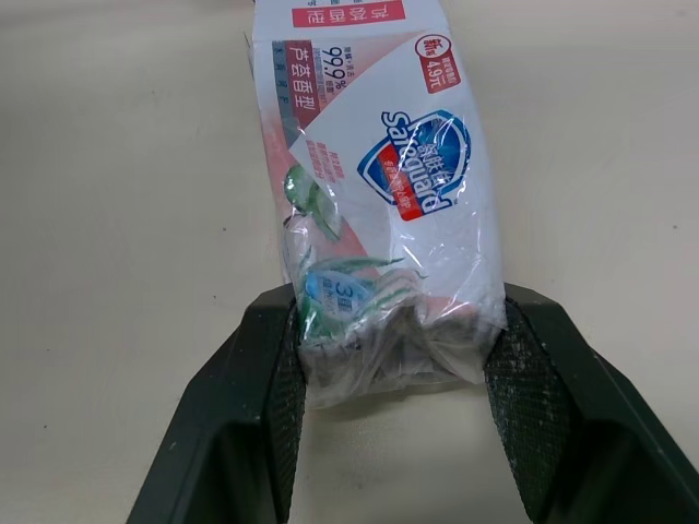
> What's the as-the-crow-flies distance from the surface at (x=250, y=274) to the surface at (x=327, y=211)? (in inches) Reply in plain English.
Straight-line distance, the surface at (x=250, y=274) to the surface at (x=327, y=211): 1.4 in.
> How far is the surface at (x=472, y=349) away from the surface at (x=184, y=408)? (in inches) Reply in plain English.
From the surface at (x=472, y=349) to the surface at (x=184, y=408) it is 2.1 in.
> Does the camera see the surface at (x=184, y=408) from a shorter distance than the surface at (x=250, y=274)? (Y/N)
Y
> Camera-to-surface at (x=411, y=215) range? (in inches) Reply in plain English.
Relative to the camera, the surface at (x=411, y=215) sits at a depth of 3.6 in.
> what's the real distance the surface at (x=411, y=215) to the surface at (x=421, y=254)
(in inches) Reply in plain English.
As the crow flies, the surface at (x=411, y=215) to the surface at (x=421, y=254) is 0.4 in.
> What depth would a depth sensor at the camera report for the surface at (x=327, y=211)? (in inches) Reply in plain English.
The surface at (x=327, y=211) has a depth from the camera of 3.7 in.
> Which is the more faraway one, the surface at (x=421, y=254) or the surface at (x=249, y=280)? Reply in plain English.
Comparing the surface at (x=249, y=280) and the surface at (x=421, y=254), the more distant object is the surface at (x=249, y=280).
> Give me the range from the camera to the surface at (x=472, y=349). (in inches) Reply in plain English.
The distance from the camera to the surface at (x=472, y=349) is 3.3 in.
